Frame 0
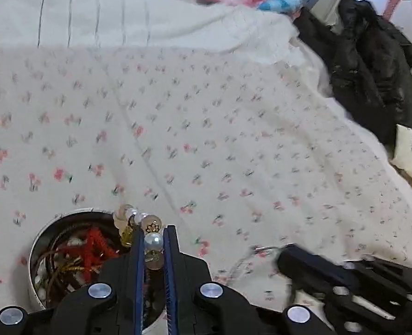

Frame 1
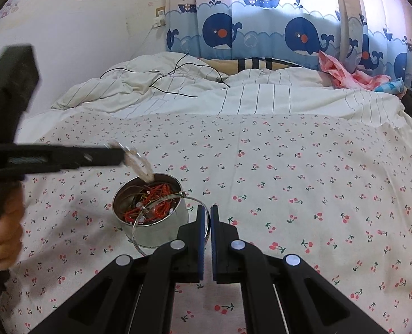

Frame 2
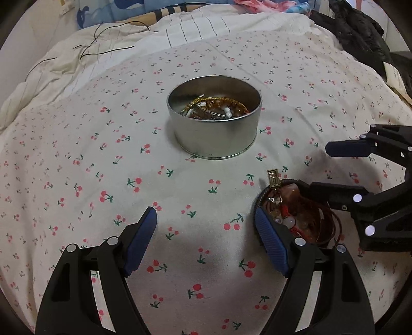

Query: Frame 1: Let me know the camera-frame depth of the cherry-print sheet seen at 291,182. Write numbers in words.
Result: Twenty-four centimetres
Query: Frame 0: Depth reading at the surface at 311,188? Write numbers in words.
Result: Forty centimetres
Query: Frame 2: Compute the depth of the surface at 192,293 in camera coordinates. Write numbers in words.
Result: Ten centimetres
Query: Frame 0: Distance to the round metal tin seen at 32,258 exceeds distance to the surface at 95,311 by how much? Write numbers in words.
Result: Eight centimetres
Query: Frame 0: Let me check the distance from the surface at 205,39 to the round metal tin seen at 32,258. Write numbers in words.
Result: Fifty-nine centimetres
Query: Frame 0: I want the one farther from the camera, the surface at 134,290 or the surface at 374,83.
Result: The surface at 374,83
